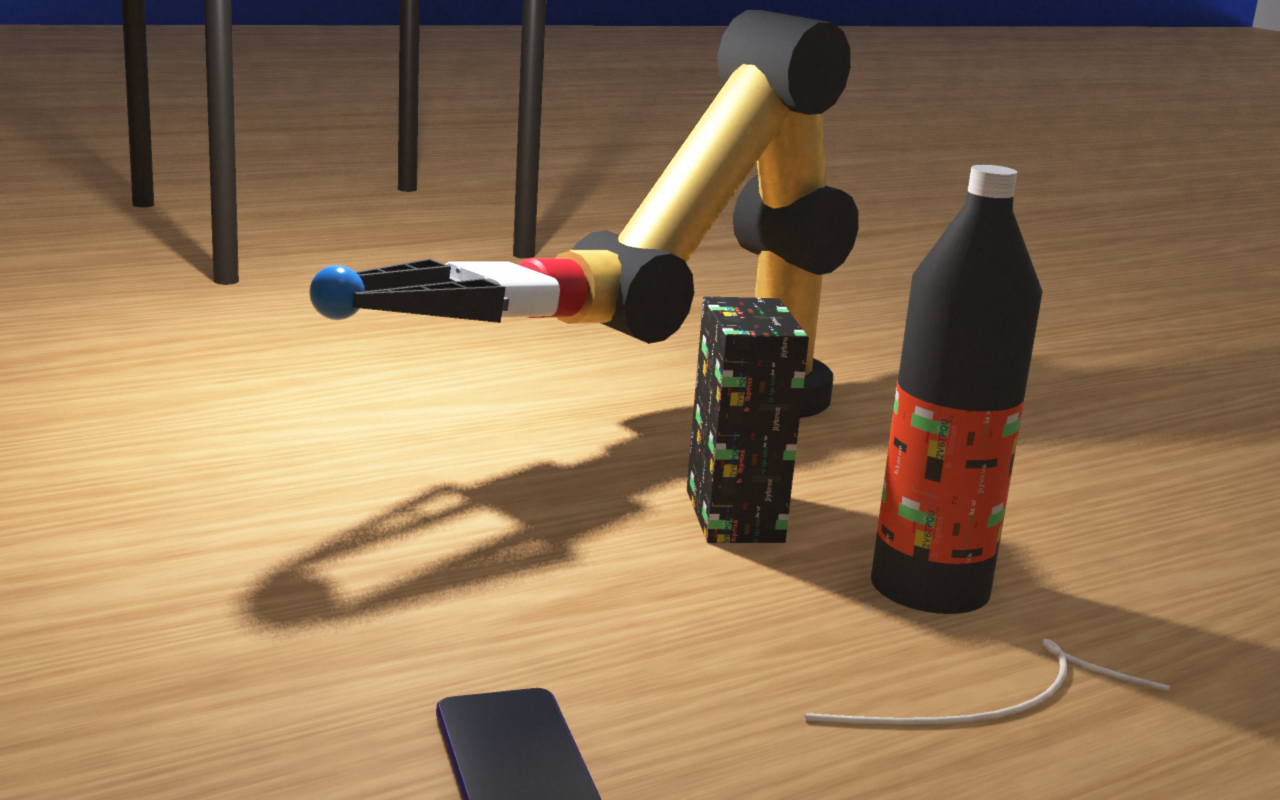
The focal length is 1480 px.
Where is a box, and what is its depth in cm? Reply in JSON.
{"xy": [746, 419], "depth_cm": 110.1}
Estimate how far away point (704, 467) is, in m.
1.148
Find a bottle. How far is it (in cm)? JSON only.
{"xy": [958, 406], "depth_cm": 99.8}
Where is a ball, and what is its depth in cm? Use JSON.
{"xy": [335, 292], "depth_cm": 105.5}
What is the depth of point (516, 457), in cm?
126.5
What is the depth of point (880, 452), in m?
1.333
